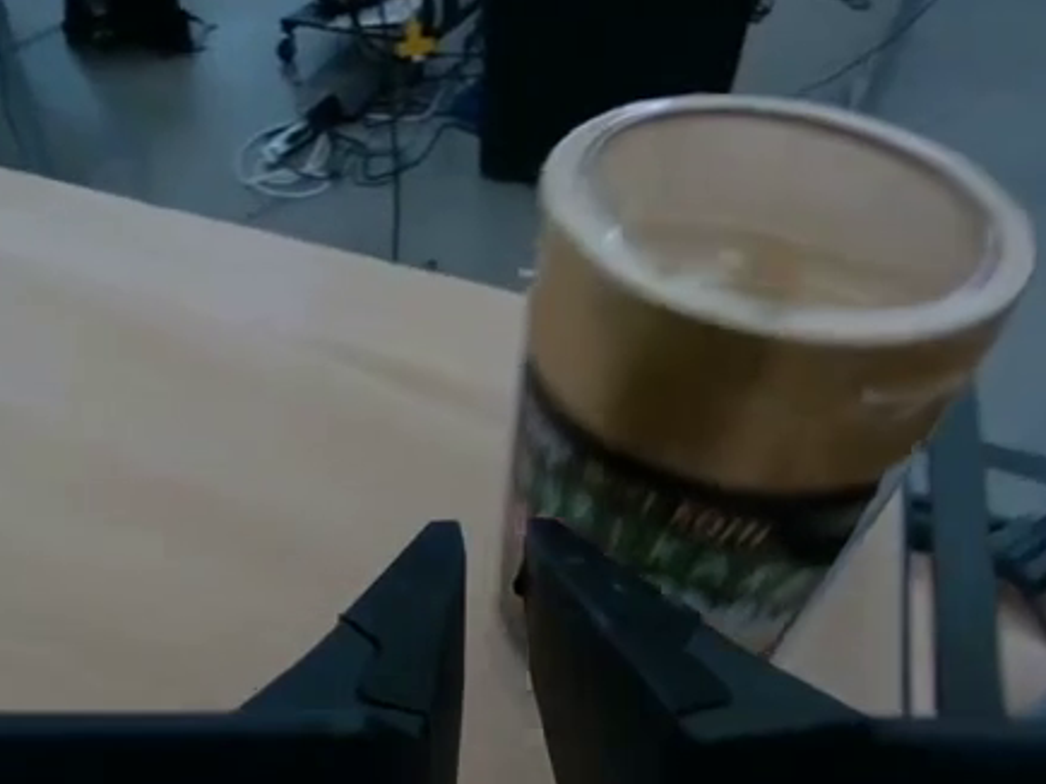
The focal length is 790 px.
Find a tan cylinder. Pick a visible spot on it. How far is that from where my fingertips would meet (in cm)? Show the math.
Where the fingertips would meet: at (494, 547), depth ~ 10.9 cm
Tan cylinder: at (787, 253), depth ~ 11.8 cm
Ahead = object depth - fingertip depth = 11.8 - 10.9 = 0.9 cm
Right of the fingertips ~ 4.5 cm
Down from the fingertips ~ -4.3 cm
Straight-line distance = sqrt(ahead**2 + right**2 + down**2) = sqrt(0.9**2 + 4.5**2 + (-4.3)**2) = 6.3 cm
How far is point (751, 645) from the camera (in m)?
0.12
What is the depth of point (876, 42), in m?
2.37
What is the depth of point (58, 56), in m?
2.80
